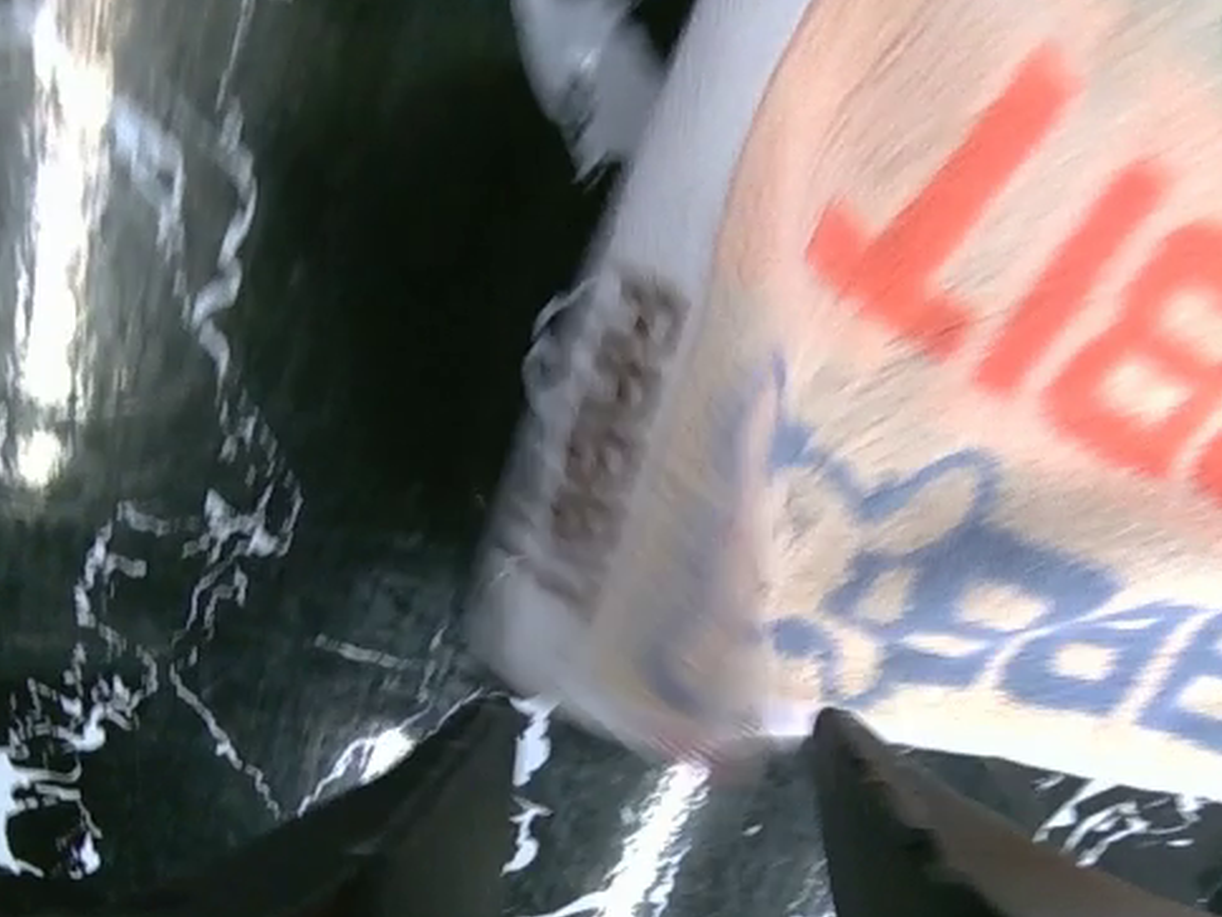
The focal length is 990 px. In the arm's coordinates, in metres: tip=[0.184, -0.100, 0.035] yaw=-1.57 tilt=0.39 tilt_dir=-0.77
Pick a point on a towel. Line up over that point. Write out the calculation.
Towel: at (1006, 385)
Going straight down, the gripper lands at: (619, 618)
Offset right in the image ≈ 0.061 m
Offset up in the image ≈ 0.041 m
Image right, in the arm's axes = (cos(yaw), sin(yaw)) = (cos(-1.57), sin(-1.57)) = (0.001, -1.000)
Image up, in the arm's axes = (-sin(yaw), cos(yaw)) = (1.000, 0.001)
Move = offset right · image right + offset up · image up = 0.061 · (0.001, -1.000) + 0.041 · (1.000, 0.001) = (0.041, -0.061) m
Goal = tip + move = (0.184, -0.100) + (0.041, -0.061) = (0.225, -0.161) m
Distance to move = √(0.041² + (-0.061)²) = 0.073 m
Lined up before moving (within 0.02 m)? 0.073 ≥ 0.02, so no
